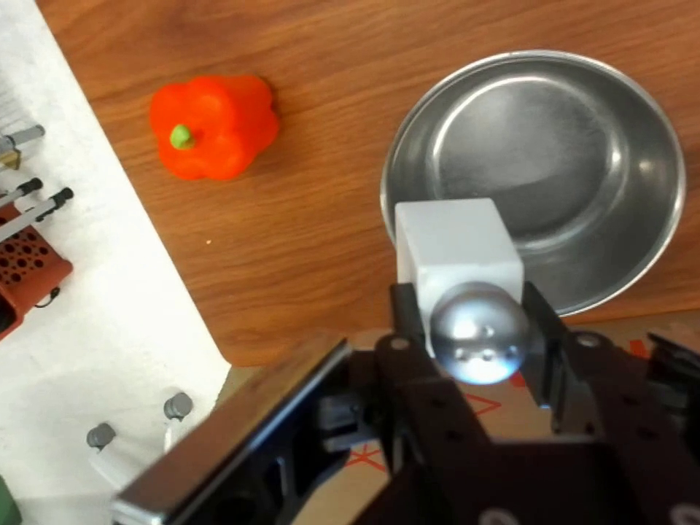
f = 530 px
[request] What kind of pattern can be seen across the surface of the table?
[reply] It has a streaky wood-grain pattern.
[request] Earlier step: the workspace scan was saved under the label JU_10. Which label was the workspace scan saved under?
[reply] It was saved under JU_10.
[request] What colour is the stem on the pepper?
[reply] Green
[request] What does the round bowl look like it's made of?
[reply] It seems to be made of shiny metal, probably stainless steel.
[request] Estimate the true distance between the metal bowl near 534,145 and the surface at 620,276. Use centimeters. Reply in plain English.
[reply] Roughly 7.3 centimeters in a straight line.
